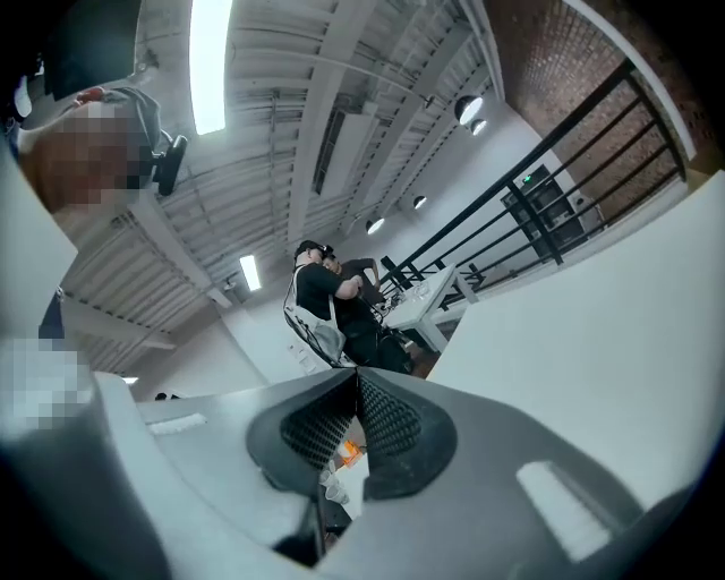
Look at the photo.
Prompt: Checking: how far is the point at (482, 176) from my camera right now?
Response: 12.2ft

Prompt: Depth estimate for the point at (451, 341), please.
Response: 1.4ft

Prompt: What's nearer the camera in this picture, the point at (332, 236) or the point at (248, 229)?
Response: the point at (248, 229)

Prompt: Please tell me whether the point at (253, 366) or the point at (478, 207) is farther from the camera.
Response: the point at (253, 366)

